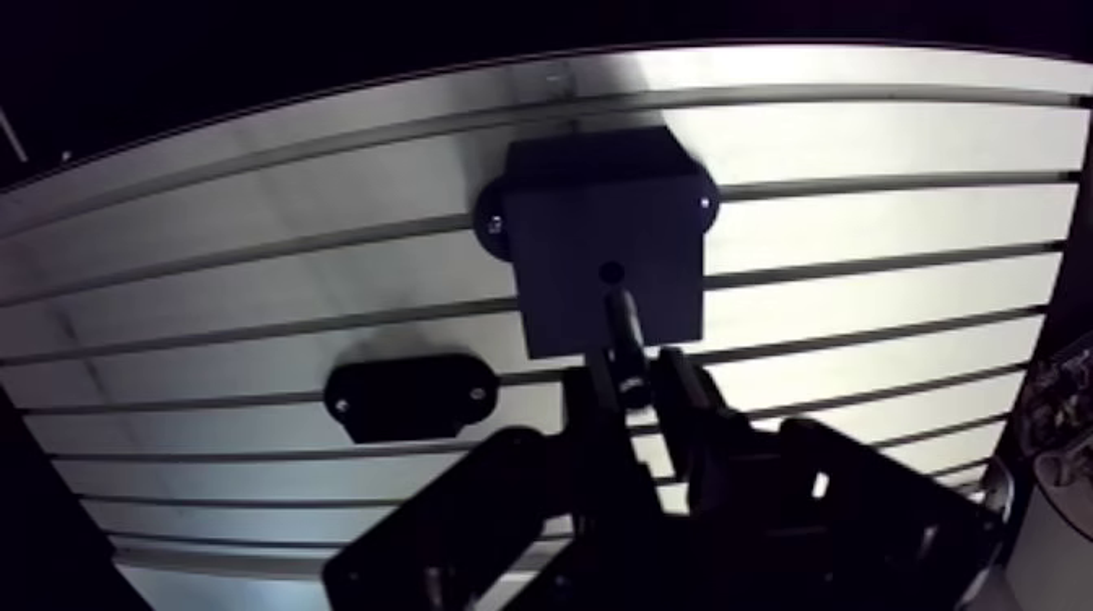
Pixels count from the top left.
**Jaw opening for the low black holder, in mm?**
Probably around 46 millimeters.

**Any idea how far the slotted bench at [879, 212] is from the bolt at [623, 330], in mm?**
About 202 millimeters, straight-line.

**Between the block at [602, 203] and the low black holder at [410, 397], how far is it, in mm?**
176 millimeters

